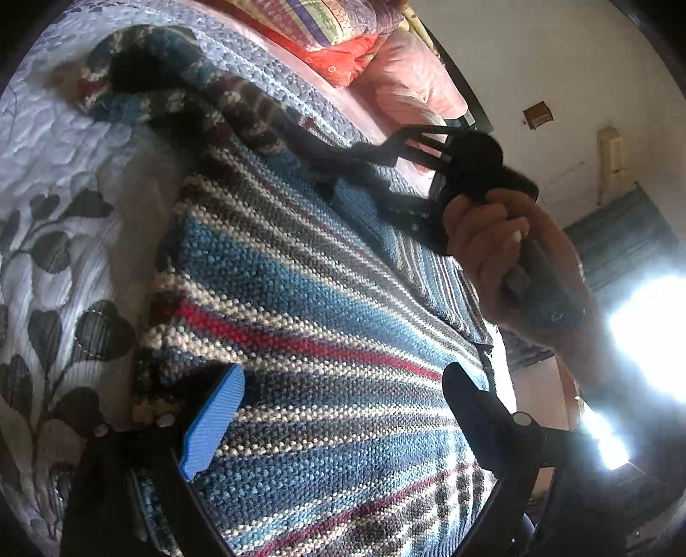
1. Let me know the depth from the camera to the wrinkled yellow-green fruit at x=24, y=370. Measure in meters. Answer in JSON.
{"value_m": null}
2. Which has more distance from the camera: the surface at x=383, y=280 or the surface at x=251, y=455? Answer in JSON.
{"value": "surface at x=383, y=280"}
